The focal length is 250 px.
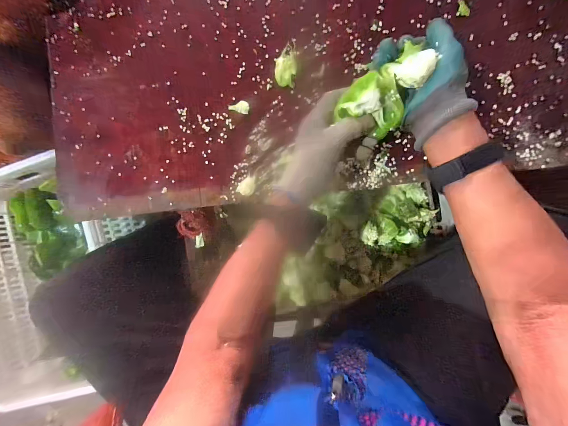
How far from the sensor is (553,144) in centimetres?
35.0

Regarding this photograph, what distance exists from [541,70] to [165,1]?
59.2 cm

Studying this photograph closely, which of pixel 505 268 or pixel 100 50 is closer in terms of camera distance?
pixel 505 268

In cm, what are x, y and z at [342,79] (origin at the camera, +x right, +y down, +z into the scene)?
(9.1, -20.7, 38.9)

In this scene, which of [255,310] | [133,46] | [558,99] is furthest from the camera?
[133,46]

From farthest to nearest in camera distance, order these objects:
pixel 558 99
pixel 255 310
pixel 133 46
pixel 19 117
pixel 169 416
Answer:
pixel 19 117 > pixel 133 46 > pixel 558 99 > pixel 255 310 > pixel 169 416

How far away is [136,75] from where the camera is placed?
0.438 m

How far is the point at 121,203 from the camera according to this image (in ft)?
1.438

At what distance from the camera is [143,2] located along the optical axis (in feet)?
1.432

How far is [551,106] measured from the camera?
35.0 centimetres

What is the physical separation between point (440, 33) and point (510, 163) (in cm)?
21.1

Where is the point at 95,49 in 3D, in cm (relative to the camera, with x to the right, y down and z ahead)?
(-33.4, -29.0, 44.5)

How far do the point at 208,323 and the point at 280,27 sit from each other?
447 millimetres

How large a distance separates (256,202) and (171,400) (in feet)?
0.870

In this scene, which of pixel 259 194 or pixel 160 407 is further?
pixel 259 194

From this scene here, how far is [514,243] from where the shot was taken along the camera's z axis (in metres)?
0.224

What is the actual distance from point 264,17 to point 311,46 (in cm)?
9.3

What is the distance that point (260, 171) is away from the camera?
1.348 ft

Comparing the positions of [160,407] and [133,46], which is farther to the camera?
[133,46]

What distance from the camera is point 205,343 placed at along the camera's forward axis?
273mm

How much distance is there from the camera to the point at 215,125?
41.8 cm

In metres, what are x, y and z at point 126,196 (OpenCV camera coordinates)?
(-0.271, -0.028, 0.435)

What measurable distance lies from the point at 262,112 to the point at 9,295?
79.9cm
